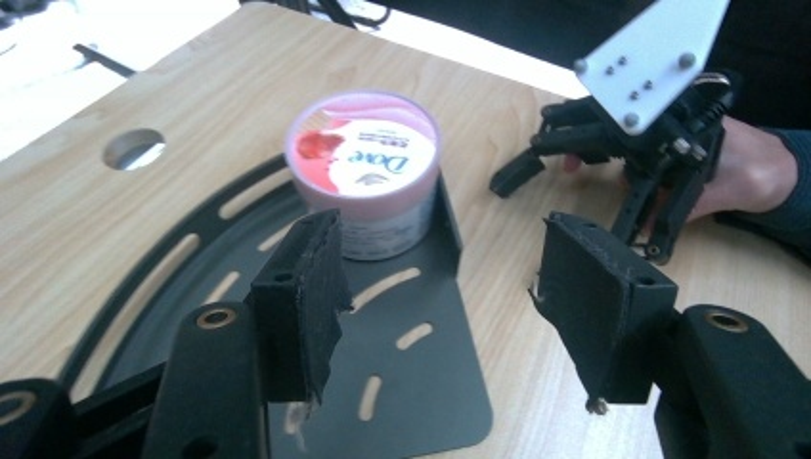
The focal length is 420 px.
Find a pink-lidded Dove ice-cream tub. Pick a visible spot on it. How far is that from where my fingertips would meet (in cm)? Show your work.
Where the fingertips would meet: pixel (441, 257), depth: about 11.4 cm
Pink-lidded Dove ice-cream tub: pixel (362, 157), depth: about 24.7 cm
Forward = object depth - fingertip depth = 24.7 - 11.4 = 13.3 cm
Right of the fingertips: about -3.5 cm
Down from the fingertips: about -5.1 cm
Straight-line distance = sqrt(forward^2 + right^2 + down^2) = sqrt(13.3^2 + (-3.5)^2 + (-5.1)^2) = 14.7 cm
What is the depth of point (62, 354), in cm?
25.2
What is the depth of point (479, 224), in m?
0.31
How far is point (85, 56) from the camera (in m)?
1.43
